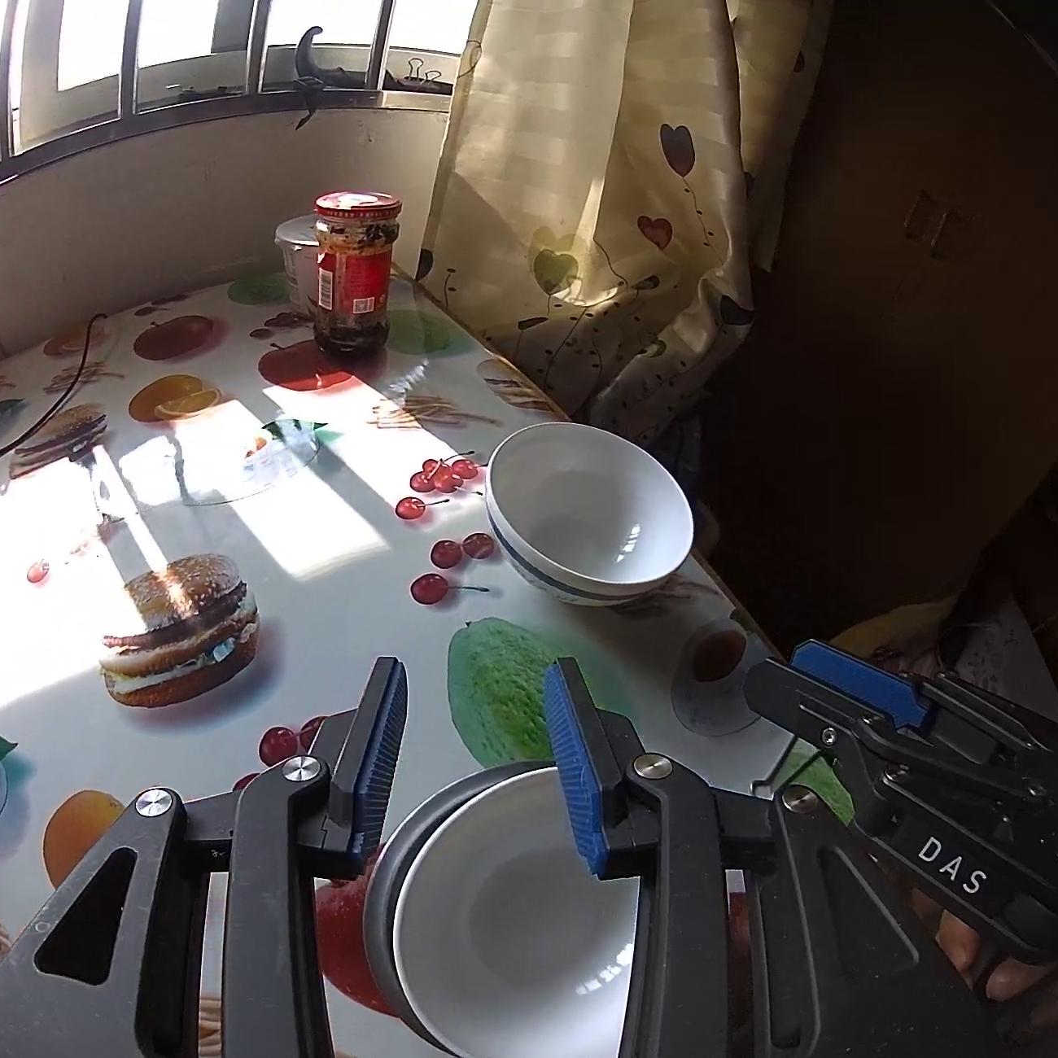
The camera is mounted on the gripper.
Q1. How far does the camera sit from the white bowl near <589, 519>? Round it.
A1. 0.29 m.

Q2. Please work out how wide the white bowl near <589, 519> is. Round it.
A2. 0.11 m.

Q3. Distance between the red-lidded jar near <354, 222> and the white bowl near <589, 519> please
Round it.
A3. 0.27 m.

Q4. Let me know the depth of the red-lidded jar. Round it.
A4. 0.30 m.

